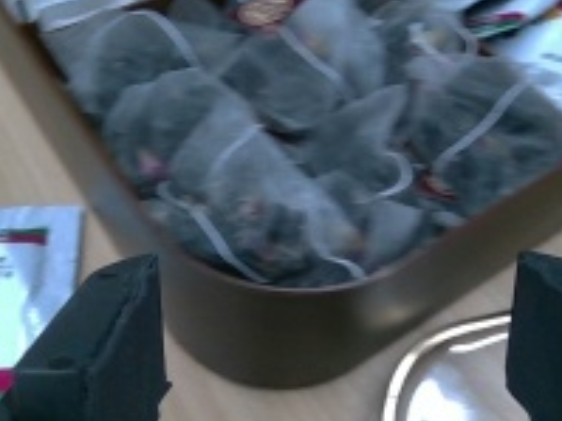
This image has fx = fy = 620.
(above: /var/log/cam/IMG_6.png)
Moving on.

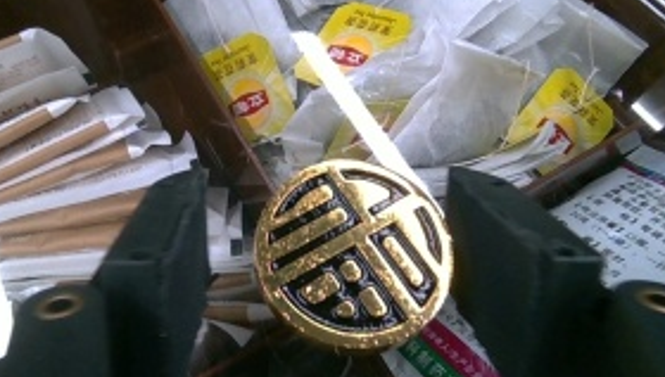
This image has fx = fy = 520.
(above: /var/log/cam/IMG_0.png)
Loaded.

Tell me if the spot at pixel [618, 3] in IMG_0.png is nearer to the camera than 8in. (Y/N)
Y
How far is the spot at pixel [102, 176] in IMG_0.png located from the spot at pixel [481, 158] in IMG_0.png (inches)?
Somewhere around 4.1in.
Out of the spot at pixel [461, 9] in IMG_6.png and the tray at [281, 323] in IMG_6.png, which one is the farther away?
My answer is the spot at pixel [461, 9] in IMG_6.png.
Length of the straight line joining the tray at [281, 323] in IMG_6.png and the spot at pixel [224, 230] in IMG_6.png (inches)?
My estimate is 1.1in.
